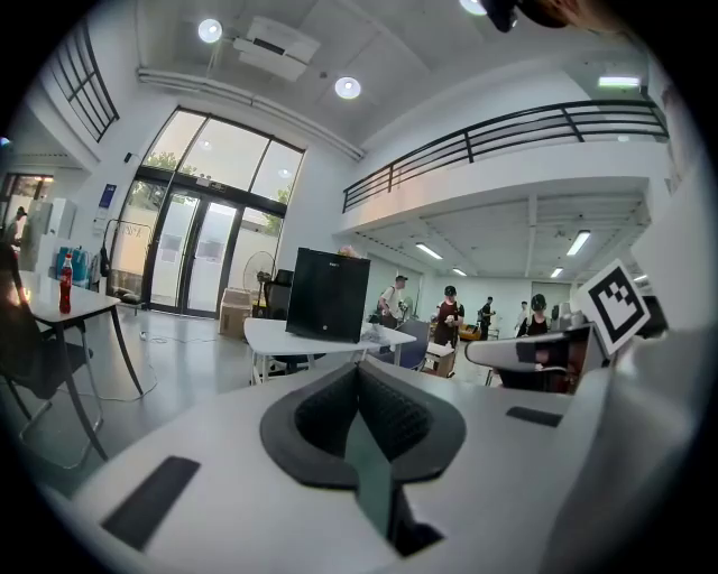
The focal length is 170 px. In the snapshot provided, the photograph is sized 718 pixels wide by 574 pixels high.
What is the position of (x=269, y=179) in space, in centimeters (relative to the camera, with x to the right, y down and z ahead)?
(-207.1, -241.4, 338.5)

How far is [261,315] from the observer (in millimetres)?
2961

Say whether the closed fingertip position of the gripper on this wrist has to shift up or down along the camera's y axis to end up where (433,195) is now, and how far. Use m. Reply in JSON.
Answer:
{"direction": "up", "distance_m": 1.304}

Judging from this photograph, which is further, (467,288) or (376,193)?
(467,288)

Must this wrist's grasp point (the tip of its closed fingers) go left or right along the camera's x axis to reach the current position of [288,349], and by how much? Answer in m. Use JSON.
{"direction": "left", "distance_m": 0.306}

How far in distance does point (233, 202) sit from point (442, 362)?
15.215 feet

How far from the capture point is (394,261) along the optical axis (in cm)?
563.5

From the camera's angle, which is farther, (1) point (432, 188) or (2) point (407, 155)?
(2) point (407, 155)

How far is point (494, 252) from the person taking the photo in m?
3.68

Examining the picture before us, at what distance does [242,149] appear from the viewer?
112.80 inches

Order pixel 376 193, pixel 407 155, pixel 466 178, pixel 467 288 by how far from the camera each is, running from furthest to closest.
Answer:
pixel 467 288
pixel 376 193
pixel 407 155
pixel 466 178

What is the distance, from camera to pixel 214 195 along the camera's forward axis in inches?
103.97

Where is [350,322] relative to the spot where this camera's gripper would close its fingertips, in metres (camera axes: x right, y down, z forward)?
(-0.047, 0.175, 0.825)

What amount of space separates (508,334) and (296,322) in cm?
651.1

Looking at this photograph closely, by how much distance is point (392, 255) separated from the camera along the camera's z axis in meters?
5.59

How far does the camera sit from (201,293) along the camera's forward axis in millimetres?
2665

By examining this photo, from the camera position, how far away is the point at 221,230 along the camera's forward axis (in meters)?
2.85

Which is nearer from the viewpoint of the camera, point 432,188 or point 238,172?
point 432,188

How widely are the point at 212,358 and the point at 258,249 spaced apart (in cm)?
248.0

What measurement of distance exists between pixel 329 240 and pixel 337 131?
3.08 m

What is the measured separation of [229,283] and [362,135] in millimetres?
4984

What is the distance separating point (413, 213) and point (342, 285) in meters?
2.27

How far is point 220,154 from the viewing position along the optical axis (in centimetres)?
256.7

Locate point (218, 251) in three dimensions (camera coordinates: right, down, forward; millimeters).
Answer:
(-2829, -613, 2845)

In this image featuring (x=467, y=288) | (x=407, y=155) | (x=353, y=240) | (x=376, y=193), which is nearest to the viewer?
(x=407, y=155)

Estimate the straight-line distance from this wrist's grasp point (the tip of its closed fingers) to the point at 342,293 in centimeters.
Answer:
82.5

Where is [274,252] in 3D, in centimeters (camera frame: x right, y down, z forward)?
(-189.0, -66.1, 359.3)
